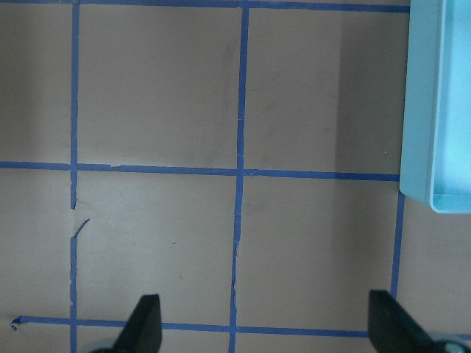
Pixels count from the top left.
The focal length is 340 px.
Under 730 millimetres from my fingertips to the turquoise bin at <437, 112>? Yep
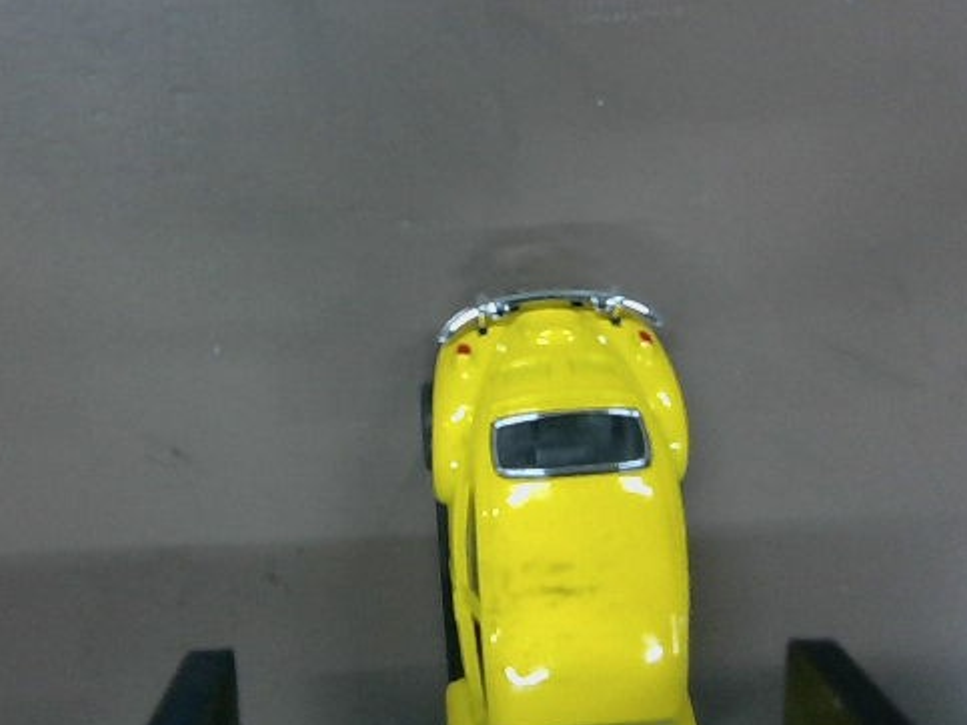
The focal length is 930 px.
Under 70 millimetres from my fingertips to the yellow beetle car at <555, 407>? Yep
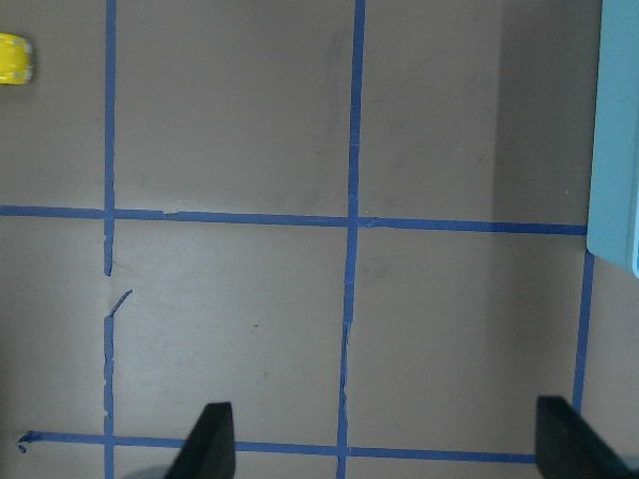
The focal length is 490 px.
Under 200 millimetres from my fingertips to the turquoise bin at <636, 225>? Nope
